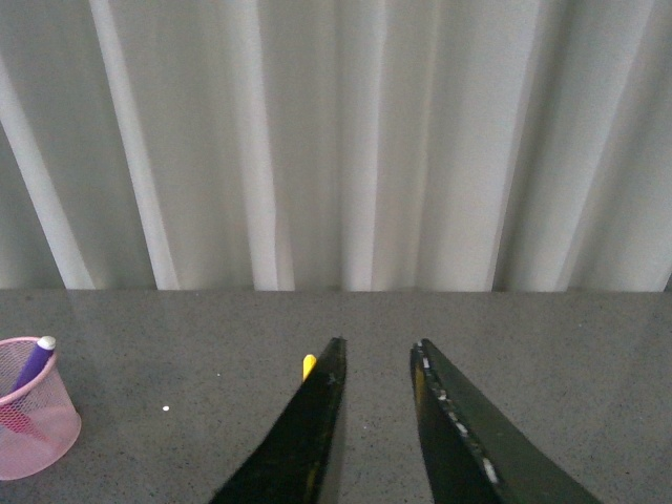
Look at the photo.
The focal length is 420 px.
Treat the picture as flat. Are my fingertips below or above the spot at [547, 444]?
In the picture, the fingertips are above the spot at [547, 444].
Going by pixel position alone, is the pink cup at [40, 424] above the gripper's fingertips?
No.
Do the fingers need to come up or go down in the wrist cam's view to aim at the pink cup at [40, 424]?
It has to go down to point at the pink cup at [40, 424].
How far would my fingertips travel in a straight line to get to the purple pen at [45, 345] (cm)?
Looks like 37.5 centimetres.
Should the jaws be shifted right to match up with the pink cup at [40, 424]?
no
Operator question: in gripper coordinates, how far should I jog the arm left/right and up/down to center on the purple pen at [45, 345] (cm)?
To center the purple pen at [45, 345] on the tool axis, the gripper moves 26.3 centimetres to the left and 18.0 centimetres down.
